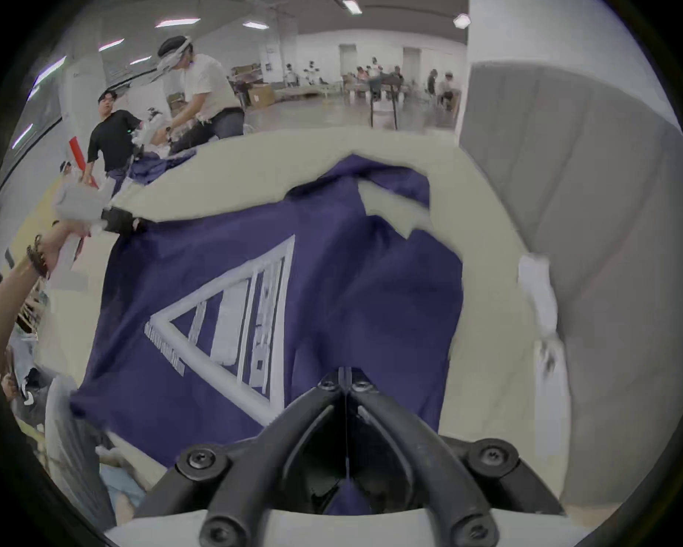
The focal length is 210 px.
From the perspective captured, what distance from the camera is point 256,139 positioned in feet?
2.483

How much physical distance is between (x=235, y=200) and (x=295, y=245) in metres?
0.235

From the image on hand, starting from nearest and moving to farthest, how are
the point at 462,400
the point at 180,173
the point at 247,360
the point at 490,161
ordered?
1. the point at 462,400
2. the point at 247,360
3. the point at 490,161
4. the point at 180,173

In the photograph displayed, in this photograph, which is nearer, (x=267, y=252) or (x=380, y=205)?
(x=267, y=252)

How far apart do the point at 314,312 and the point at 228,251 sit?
20.1 cm

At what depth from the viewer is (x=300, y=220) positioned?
0.356m

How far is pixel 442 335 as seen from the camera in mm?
219

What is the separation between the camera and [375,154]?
55.1cm

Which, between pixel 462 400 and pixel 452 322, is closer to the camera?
pixel 462 400

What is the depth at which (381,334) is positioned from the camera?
0.211 m

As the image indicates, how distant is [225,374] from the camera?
210 mm

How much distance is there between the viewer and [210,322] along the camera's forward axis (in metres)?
0.251

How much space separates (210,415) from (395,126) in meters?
3.181

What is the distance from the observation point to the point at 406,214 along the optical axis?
370 mm

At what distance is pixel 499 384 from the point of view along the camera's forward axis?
0.604 ft

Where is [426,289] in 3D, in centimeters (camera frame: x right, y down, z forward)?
(10.7, 2.1, 25.2)

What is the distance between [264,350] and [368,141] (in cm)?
70.9

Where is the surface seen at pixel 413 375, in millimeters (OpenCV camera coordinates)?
(73, 102, 187)

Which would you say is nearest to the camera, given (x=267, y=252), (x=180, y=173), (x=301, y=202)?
(x=267, y=252)

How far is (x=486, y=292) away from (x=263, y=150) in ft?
2.502

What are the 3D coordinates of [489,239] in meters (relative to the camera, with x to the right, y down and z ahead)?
(0.280, -0.066, 0.331)

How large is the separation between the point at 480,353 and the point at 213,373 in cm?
33.0
